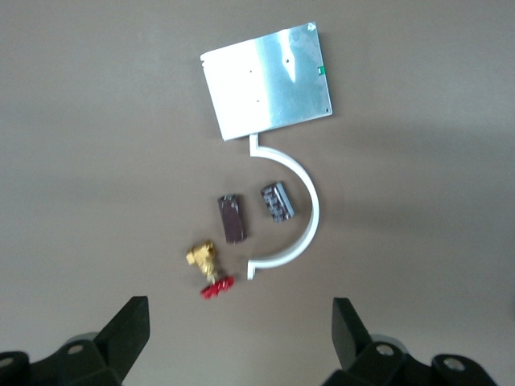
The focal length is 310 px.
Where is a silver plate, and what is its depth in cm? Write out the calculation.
Pixel: (267, 80)
Edge pixels: (211, 97), (323, 67)
Size in pixels = sqrt((323 - 211)^2 + (97 - 67)^2) = 116 px
Actual size ≈ 12.9 cm
Distance from the camera = focal length * actual size / size in pixels = 310 * 12.9 / 116 = 34.5 cm
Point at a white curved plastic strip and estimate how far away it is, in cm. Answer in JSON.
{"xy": [285, 256], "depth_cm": 42.3}
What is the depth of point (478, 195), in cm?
39.7
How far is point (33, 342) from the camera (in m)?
0.533
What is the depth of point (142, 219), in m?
0.450
